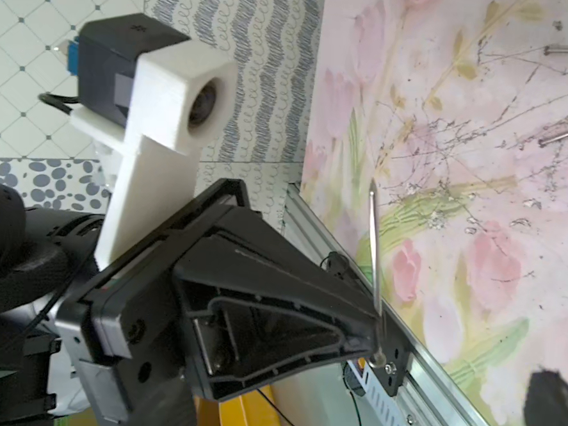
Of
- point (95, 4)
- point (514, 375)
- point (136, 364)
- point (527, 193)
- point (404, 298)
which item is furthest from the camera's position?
point (95, 4)

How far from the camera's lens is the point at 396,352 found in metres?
0.495

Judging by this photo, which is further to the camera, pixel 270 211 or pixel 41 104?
pixel 270 211

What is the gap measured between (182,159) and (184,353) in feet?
0.245

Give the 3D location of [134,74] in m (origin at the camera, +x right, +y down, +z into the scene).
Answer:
(-0.048, -0.044, 0.149)

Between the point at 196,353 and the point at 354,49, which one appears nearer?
the point at 196,353

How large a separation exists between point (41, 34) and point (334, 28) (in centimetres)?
39.4

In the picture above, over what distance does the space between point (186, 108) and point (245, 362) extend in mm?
106

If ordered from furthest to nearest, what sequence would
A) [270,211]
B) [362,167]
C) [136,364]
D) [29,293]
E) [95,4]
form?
[270,211]
[95,4]
[362,167]
[29,293]
[136,364]

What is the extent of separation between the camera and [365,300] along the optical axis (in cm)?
17.3

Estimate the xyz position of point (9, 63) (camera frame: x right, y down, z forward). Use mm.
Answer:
(-351, -187, 612)

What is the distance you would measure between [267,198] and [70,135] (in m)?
0.322

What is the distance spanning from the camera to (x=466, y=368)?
0.403m

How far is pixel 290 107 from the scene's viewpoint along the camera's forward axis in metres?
0.756

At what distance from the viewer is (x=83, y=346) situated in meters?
0.169

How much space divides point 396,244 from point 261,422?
0.475 meters

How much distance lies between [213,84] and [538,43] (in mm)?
273

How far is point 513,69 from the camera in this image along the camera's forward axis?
1.055 feet

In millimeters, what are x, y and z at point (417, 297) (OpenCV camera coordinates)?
(149, 84, 466)

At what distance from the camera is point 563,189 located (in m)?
0.290

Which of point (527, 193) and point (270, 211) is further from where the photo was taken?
point (270, 211)

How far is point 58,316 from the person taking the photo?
17.1cm

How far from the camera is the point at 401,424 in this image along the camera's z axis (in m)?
0.504
